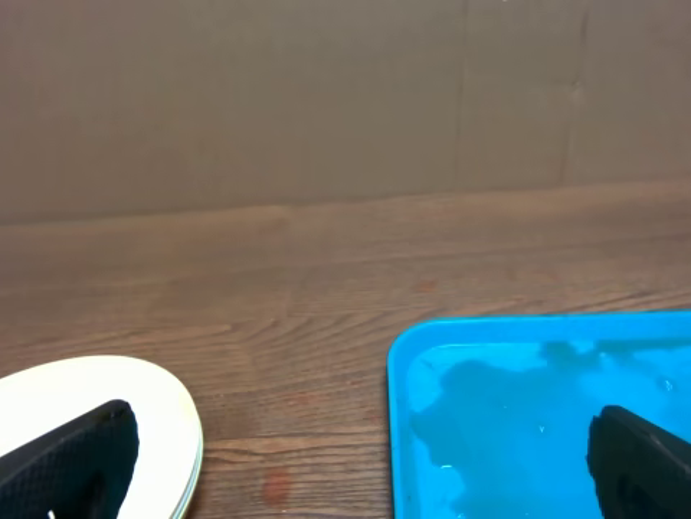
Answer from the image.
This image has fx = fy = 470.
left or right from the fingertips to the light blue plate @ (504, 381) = Right
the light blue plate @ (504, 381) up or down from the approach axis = Down
